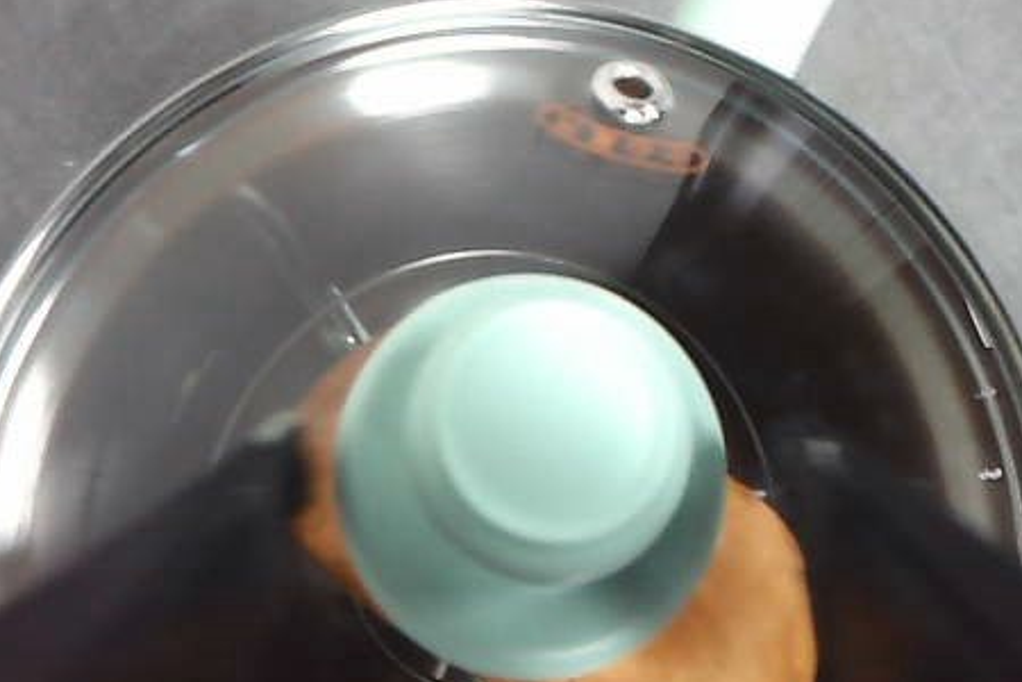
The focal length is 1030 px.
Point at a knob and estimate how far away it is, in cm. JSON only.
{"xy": [528, 464], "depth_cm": 10.7}
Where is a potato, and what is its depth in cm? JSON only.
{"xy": [711, 651], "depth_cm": 12.8}
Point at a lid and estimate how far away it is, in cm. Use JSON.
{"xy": [480, 342], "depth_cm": 11.1}
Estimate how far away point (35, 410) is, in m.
0.147
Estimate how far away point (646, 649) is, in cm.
12.4
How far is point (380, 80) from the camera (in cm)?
16.9
